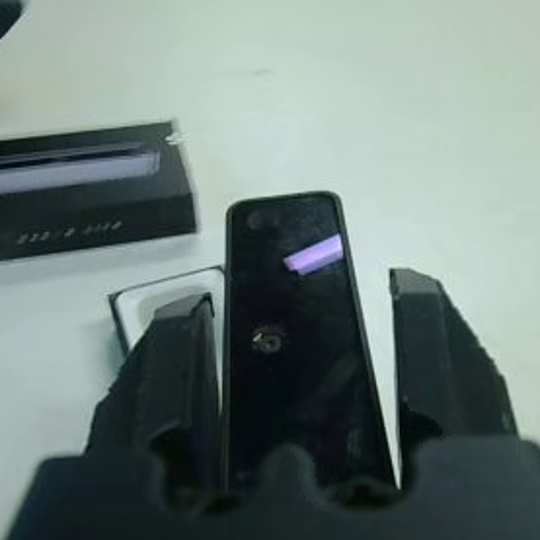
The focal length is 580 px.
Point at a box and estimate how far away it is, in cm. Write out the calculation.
Pixel: (2, 199)
Edges: (46, 136), (60, 251)
Size in pixels = sqrt((60 - 46)^2 + (251 - 136)^2) = 116 px
Physical size ≈ 4.9 cm
Distance from the camera = focal length * physical size / size in pixels = 580 * 4.9 / 116 = 24.5 cm
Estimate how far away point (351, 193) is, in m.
0.290
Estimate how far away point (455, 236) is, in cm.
28.2
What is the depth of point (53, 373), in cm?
21.7
